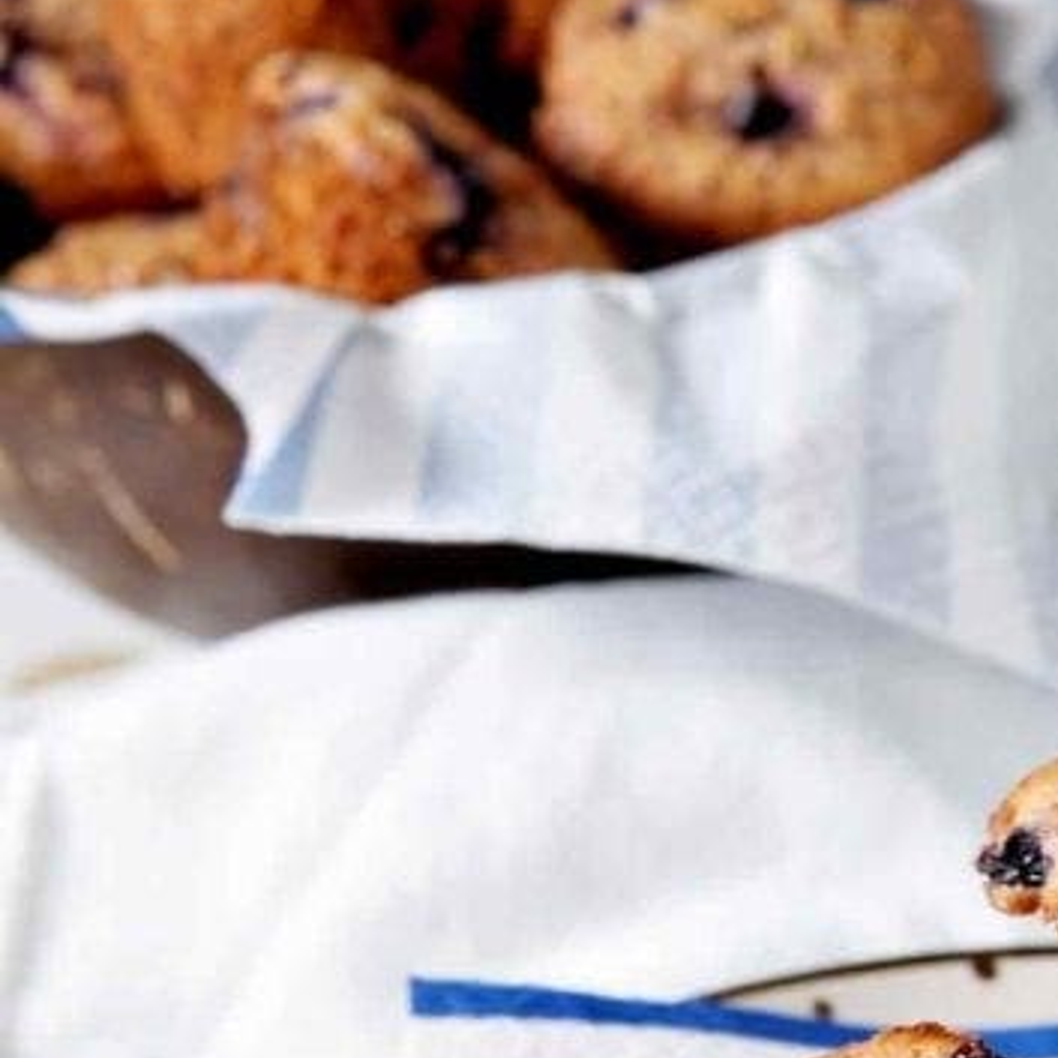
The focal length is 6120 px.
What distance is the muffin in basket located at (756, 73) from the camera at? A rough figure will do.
~87 cm
